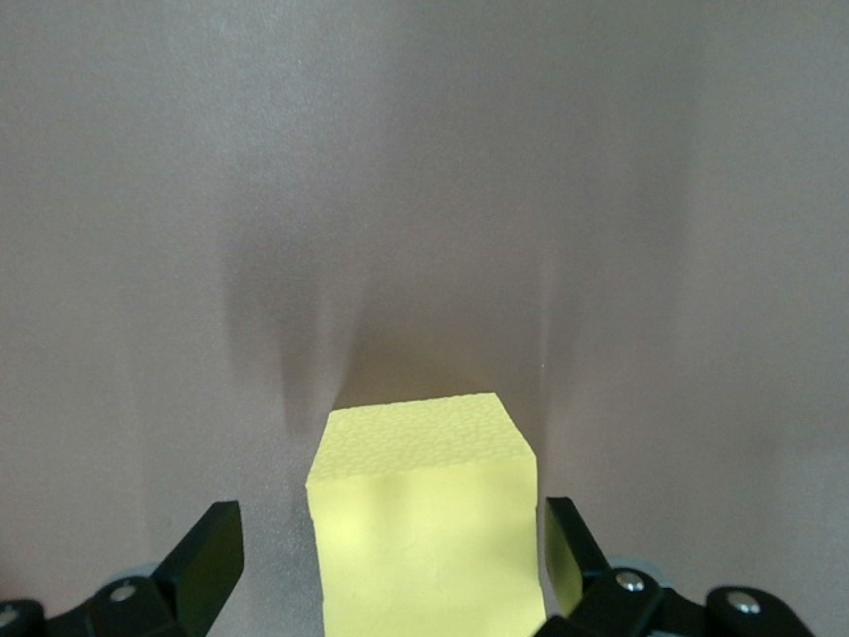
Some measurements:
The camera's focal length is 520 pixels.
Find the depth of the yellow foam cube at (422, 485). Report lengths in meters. 0.129 m
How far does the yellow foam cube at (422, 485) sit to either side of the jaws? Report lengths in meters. 0.009 m right
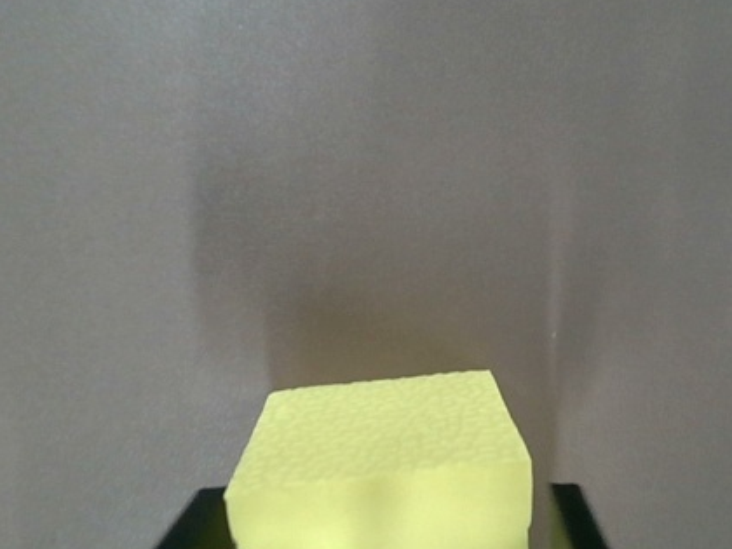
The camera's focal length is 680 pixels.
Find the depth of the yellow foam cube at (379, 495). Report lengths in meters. 0.124 m
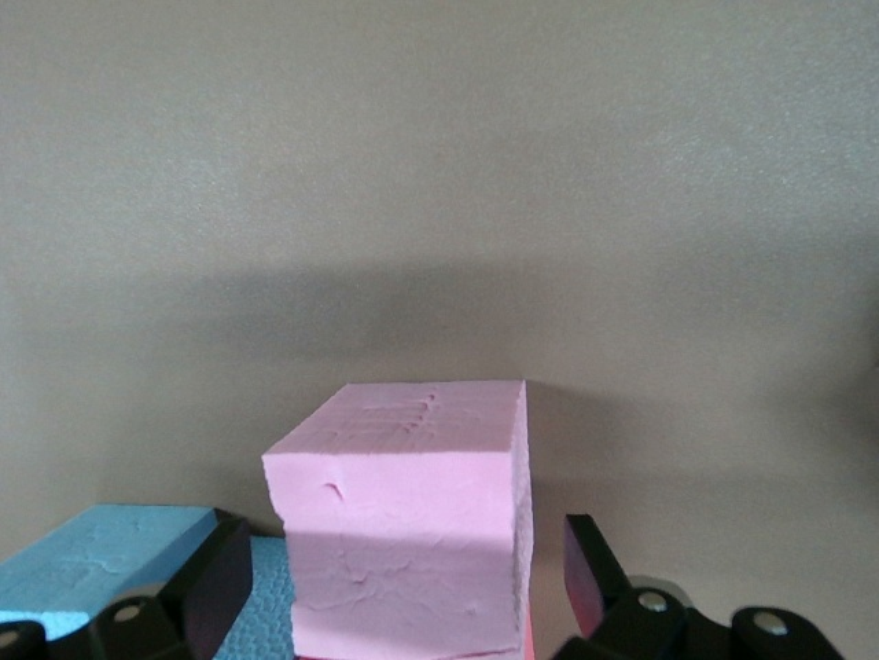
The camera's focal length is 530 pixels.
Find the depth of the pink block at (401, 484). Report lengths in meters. 0.125 m
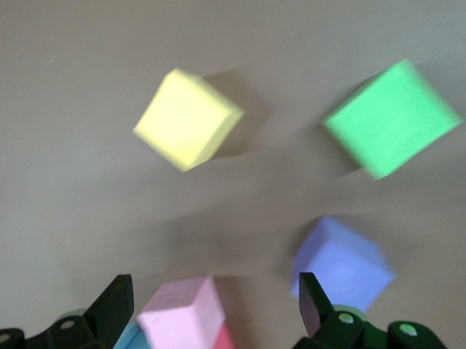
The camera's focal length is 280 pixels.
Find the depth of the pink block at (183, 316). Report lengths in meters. 0.282 m
